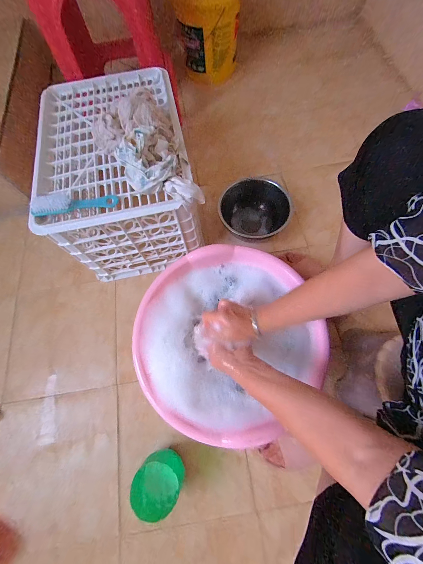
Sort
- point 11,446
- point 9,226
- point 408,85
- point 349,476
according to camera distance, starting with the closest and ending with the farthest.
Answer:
point 349,476, point 11,446, point 9,226, point 408,85

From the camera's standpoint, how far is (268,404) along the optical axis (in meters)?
0.315

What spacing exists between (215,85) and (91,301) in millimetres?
1124

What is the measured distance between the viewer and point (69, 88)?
0.597 m

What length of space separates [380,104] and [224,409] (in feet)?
4.782

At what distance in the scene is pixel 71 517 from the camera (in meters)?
0.486

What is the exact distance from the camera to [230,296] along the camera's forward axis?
0.514 meters

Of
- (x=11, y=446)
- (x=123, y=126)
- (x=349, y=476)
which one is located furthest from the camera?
(x=11, y=446)

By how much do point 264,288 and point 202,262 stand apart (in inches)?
6.19

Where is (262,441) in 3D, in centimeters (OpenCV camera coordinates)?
(8.9, 27.9, 38.0)

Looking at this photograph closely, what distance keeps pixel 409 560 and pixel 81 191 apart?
66.1 cm

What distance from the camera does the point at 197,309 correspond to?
492 millimetres

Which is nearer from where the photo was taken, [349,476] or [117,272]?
[349,476]

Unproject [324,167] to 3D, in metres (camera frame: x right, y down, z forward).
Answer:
(0.407, -0.414, 0.782)

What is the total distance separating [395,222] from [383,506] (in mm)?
266

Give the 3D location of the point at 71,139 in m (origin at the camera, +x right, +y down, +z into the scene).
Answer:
(-0.334, -0.340, 0.516)

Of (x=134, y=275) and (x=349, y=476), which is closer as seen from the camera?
(x=349, y=476)

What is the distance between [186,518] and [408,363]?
1.769 feet

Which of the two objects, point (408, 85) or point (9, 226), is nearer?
point (9, 226)

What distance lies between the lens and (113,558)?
459 millimetres

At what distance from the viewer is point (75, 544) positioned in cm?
46.7

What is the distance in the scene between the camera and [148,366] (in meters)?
0.420

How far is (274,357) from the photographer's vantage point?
45.4 centimetres
